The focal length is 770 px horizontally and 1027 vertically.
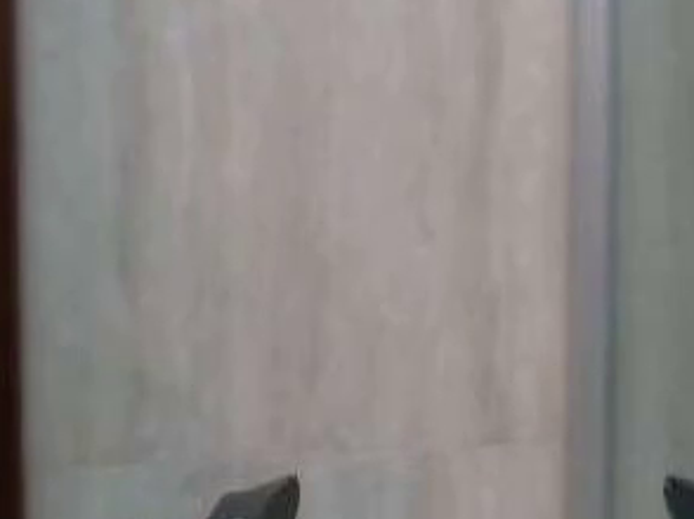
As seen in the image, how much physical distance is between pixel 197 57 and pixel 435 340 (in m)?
0.292

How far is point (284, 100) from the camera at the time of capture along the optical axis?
710mm

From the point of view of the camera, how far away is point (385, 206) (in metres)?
0.721

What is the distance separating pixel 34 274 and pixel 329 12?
0.311m

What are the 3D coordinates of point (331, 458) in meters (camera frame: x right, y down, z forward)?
(-0.012, 0.140, 0.725)

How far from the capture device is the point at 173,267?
2.322 ft

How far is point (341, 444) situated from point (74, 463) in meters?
0.234

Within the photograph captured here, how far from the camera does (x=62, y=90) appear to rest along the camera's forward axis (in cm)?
69.5

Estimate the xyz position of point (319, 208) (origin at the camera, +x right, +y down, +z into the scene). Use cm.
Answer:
(-2.3, -3.6, 71.6)

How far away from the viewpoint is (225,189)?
70.8cm

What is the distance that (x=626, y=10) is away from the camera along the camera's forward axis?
2.238ft

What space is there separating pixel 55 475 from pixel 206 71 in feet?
0.975

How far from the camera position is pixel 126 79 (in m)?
0.699

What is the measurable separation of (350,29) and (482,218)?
0.599ft

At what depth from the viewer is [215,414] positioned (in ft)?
2.347

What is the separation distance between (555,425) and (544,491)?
0.051 metres

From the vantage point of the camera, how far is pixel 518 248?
73.3cm

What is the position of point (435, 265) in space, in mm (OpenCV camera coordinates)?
(86, 4, 727)
